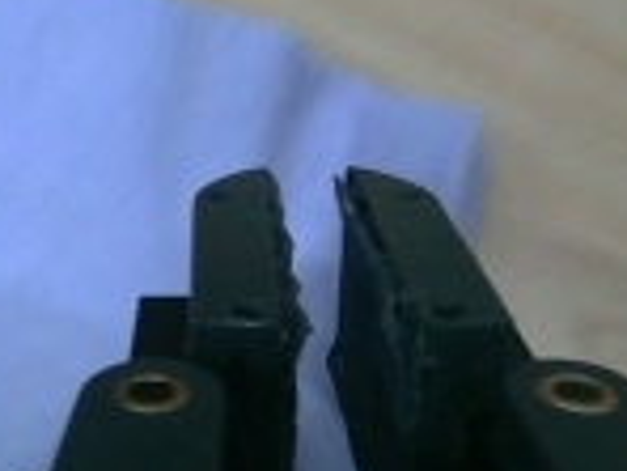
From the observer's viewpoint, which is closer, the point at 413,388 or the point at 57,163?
the point at 413,388

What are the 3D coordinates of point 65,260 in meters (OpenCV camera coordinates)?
(-0.037, 0.004, 0.136)

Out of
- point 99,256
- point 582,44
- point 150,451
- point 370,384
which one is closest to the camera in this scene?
point 150,451

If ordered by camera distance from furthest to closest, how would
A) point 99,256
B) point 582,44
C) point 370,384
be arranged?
1. point 582,44
2. point 99,256
3. point 370,384

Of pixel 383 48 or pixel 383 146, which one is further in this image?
pixel 383 48

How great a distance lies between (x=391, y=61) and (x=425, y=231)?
2.69 inches

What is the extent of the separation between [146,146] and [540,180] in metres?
0.059

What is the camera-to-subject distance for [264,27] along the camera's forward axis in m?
0.151

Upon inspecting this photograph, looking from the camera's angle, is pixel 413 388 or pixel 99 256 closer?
pixel 413 388

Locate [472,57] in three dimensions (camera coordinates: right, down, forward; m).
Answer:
(0.025, -0.029, 0.151)

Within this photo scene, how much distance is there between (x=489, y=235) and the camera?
13.7cm

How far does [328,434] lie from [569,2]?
0.091m

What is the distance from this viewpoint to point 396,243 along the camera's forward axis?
0.087 meters

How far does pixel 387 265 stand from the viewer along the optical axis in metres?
0.086

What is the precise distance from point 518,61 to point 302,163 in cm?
4.3

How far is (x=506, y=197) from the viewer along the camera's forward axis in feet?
0.458

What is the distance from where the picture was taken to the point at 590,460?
0.212 feet

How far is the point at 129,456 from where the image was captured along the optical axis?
0.208 ft

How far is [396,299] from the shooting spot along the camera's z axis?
8.2cm

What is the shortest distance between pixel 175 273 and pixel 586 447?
0.066 metres

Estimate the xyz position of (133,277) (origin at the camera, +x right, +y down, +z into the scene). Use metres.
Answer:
(-0.024, 0.006, 0.122)

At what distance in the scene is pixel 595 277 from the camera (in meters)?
0.133
